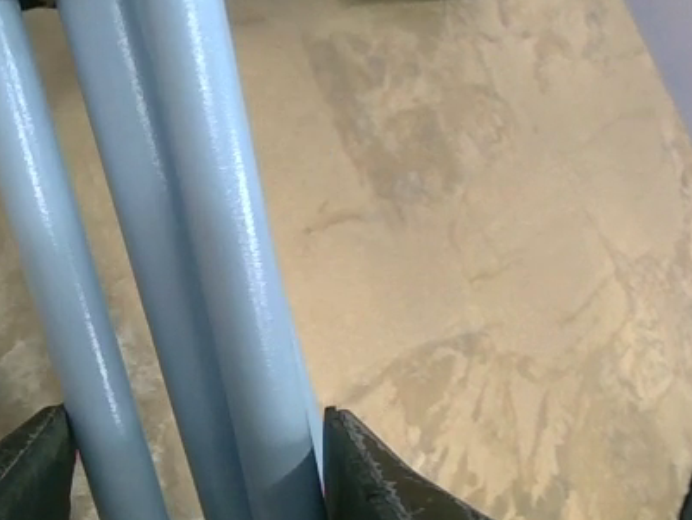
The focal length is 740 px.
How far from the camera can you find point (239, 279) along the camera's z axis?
11.6cm

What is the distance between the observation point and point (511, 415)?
12.72 inches

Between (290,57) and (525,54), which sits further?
(525,54)

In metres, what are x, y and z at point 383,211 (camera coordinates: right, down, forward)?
(0.014, -0.019, 0.299)

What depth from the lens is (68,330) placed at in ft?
0.40

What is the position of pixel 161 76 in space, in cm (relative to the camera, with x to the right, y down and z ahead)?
(-2.9, -2.8, 11.3)

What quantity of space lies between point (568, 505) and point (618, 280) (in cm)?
15.2

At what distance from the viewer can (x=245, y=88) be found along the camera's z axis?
0.26m

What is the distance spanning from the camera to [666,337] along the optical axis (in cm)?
46.9

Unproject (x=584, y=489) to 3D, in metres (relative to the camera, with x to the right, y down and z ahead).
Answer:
(0.106, 0.104, 0.348)

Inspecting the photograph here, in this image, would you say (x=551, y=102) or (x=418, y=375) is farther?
(x=551, y=102)

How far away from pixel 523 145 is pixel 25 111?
0.33m

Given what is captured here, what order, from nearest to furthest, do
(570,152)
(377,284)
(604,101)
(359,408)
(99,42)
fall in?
(99,42), (359,408), (377,284), (570,152), (604,101)

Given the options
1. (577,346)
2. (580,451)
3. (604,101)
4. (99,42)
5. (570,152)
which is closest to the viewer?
(99,42)

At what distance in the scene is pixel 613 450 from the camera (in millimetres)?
380

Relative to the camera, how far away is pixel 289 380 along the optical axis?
0.399ft

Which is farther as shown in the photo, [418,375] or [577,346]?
[577,346]

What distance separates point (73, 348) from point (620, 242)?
393 millimetres

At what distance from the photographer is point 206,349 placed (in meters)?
0.13

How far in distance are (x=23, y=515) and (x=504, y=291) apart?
0.28 m

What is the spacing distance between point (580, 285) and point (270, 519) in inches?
12.33

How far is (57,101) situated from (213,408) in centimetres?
11.8

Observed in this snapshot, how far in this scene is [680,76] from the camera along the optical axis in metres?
0.62
